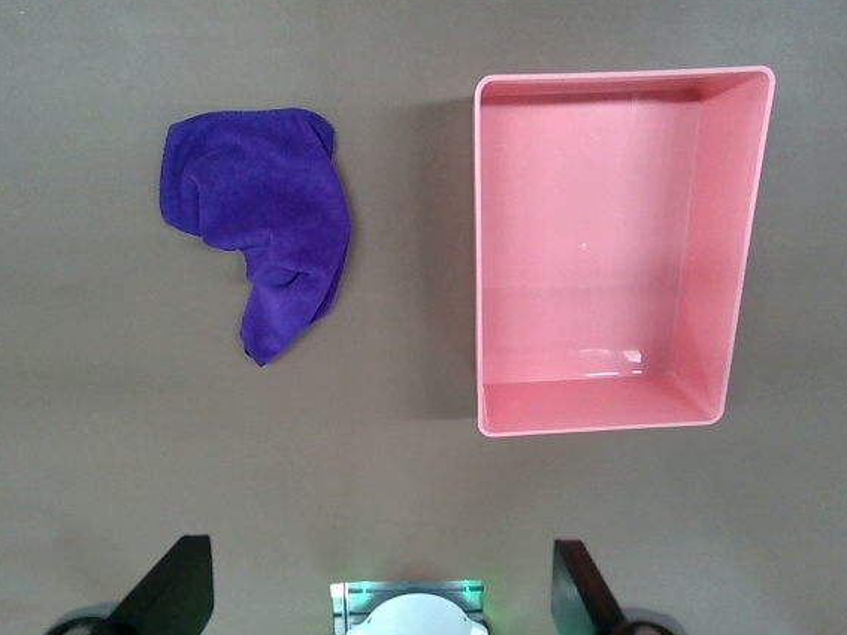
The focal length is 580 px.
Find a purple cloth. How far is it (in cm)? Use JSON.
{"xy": [248, 177], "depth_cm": 55.0}
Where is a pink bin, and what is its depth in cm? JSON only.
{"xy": [617, 180], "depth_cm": 57.9}
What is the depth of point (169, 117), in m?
0.548
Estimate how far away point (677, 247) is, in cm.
60.6
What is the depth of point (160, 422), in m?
0.659
